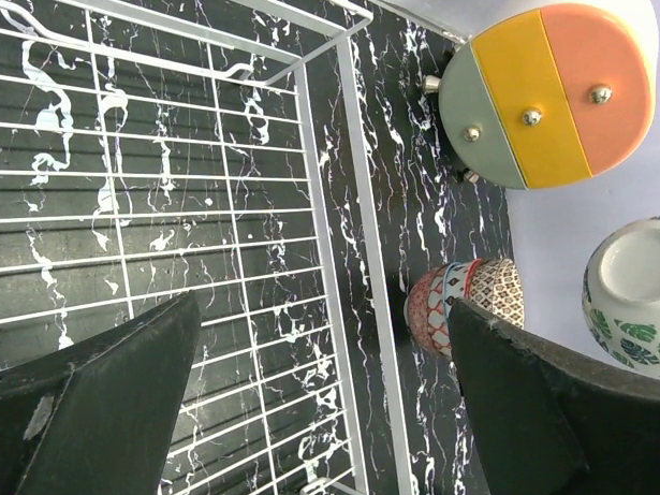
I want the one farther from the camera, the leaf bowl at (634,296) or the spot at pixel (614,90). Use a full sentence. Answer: Measured from the camera, the farther of the leaf bowl at (634,296) and the spot at pixel (614,90) is the spot at pixel (614,90).
